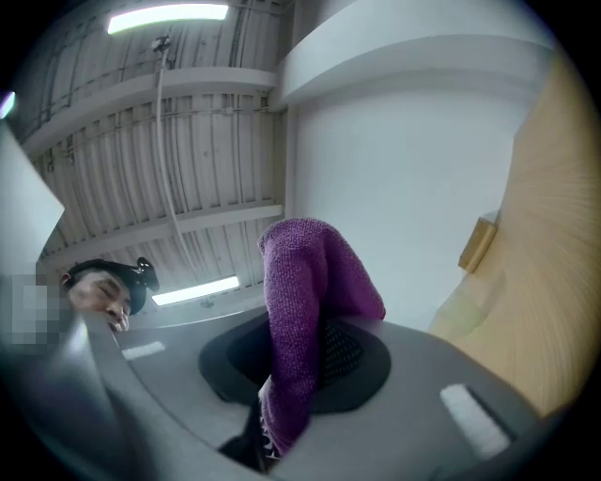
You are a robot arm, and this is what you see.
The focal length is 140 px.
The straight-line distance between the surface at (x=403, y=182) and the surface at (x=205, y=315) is 10.2 feet.
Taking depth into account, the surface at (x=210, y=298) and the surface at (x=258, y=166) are 7.7 feet apart.
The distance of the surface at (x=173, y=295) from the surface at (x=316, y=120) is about 7.8 feet.
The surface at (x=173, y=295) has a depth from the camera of 4.1 feet.
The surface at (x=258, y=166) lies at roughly 5.5 feet from the camera.
